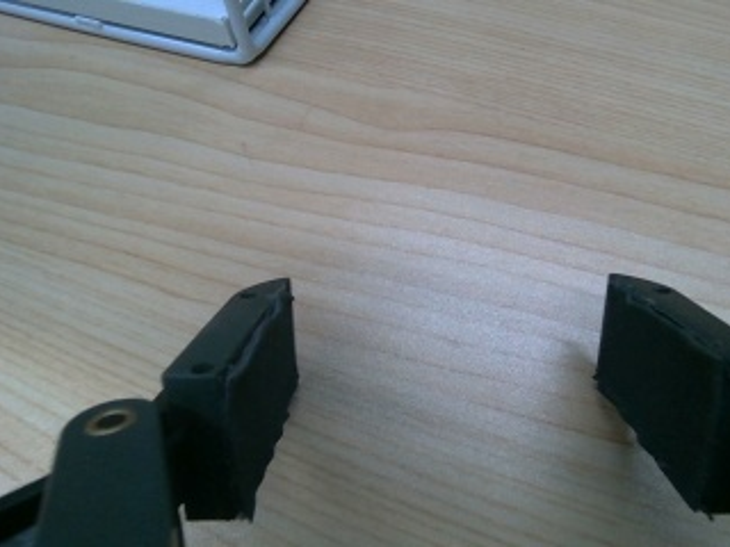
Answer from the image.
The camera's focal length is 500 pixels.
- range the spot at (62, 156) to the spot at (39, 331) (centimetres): 6
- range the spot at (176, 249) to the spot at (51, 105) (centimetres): 7
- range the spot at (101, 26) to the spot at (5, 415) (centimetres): 13
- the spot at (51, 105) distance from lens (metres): 0.16
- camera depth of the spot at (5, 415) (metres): 0.11
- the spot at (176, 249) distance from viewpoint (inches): 5
